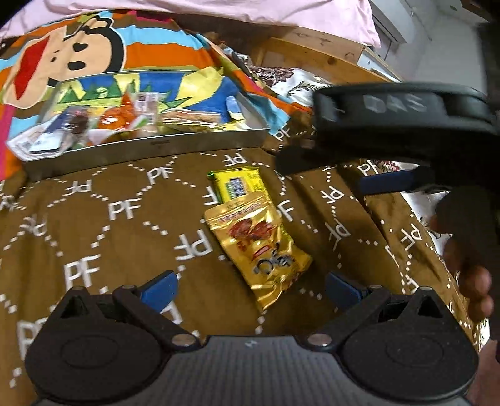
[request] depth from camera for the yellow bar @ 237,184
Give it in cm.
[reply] Roughly 24.0 cm from the viewpoint.
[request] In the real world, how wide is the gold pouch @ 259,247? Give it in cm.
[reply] Just about 5.4 cm.
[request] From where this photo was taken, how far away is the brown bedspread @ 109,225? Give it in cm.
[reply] It's 17.6 cm away.
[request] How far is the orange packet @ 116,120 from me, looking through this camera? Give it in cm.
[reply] About 22.9 cm.
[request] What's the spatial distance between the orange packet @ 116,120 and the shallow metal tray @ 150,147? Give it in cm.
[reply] approx 5.9 cm
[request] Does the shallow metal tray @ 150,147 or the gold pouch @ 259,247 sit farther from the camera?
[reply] The shallow metal tray lies farther out.
